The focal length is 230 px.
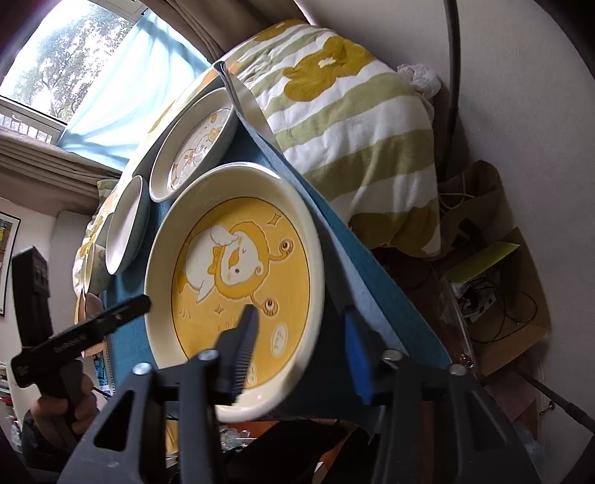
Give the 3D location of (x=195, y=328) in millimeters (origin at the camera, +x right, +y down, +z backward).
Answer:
(-95, 69, -190)

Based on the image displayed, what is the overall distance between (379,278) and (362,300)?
0.050 feet

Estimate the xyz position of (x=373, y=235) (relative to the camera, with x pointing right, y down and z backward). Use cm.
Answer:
(17.1, -4.2, -49.7)

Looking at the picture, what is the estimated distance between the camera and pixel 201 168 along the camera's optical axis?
0.676 ft

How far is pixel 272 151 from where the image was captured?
0.479 ft

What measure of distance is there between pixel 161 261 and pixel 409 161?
1.416 ft

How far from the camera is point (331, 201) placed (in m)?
0.460

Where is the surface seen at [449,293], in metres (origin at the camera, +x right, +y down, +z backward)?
(0.467, 0.122, -0.589)

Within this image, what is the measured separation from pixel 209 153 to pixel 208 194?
5.0cm

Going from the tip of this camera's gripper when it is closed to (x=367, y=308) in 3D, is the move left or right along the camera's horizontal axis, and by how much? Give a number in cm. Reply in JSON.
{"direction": "right", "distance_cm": 3.5}

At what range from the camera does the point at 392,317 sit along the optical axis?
108 mm

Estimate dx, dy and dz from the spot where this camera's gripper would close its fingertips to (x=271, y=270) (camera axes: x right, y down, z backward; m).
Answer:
(-0.020, -0.025, -0.033)

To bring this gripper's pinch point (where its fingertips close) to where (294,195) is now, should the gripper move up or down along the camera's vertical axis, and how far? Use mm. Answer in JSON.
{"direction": "up", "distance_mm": 71}

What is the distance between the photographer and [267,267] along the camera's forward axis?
0.541ft

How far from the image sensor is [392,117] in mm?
348

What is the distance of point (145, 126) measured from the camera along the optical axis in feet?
3.742

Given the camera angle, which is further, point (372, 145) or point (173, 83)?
point (173, 83)

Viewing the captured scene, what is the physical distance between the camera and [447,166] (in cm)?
43.0

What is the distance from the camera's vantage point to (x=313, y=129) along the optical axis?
1.427 feet

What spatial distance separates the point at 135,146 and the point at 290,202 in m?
1.790

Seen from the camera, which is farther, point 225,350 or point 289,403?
point 289,403

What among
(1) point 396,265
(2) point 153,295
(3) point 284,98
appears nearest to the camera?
(2) point 153,295

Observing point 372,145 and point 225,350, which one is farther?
point 372,145

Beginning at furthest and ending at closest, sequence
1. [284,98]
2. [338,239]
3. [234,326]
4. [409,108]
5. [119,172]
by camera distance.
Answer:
[119,172]
[284,98]
[409,108]
[234,326]
[338,239]

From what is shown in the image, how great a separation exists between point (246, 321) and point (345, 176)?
1.278 feet

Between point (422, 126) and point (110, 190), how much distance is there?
1940mm

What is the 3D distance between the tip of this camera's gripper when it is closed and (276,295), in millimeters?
32
